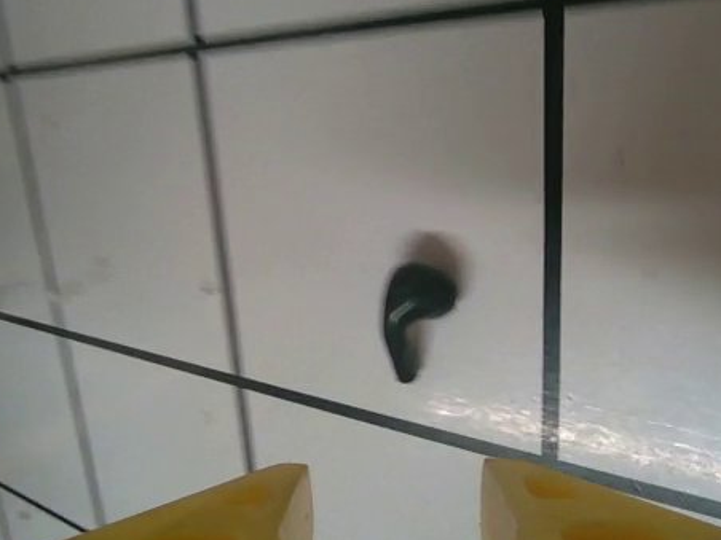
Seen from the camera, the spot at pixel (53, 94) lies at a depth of 21.6cm.
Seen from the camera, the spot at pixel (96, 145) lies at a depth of 21.0cm.
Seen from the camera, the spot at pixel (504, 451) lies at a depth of 15.0cm.
